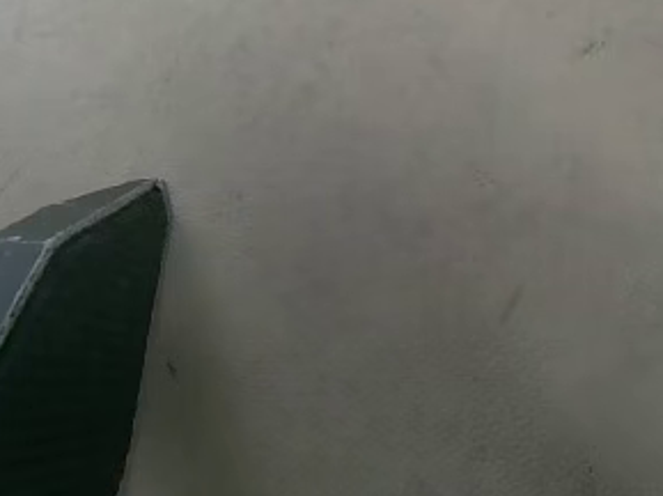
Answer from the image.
**Question:** Depth reading at the surface at column 269, row 281 in centimeters? A rough figure will do. Answer in JSON.
**Answer:** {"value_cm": 10}

**Question:** Roughly how much farther back than the surface at column 42, row 212 is the surface at column 21, row 171 in centimeters? A rough figure will do. Answer in JSON.
**Answer:** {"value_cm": 3}

**Question:** The surface at column 565, row 99 from the surface at column 285, row 31, distance in centimeters? A rough figure will do. Answer in JSON.
**Answer:** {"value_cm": 4}

**Question:** Please determine how far apart the surface at column 205, row 56 and the surface at column 269, row 281 are. (Unit: centimeters) A rough figure will do. Answer in JSON.
**Answer:** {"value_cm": 3}

**Question:** For this image, determine the depth of the surface at column 565, row 99. (Unit: centimeters) A rough figure will do. Answer in JSON.
**Answer:** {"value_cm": 11}

**Question:** How far off is the surface at column 285, row 31 from whoever took this picture in centimeters? A rough figure will do. Answer in JSON.
**Answer:** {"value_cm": 12}

**Question:** How far is the surface at column 205, row 56 from where the picture was taken in centimeters? A rough figure will do. Answer in JSON.
**Answer:** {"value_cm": 12}

**Question:** Is the surface at column 521, row 242 less than 20 cm away from where the picture was taken? Answer in JSON.
**Answer:** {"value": true}

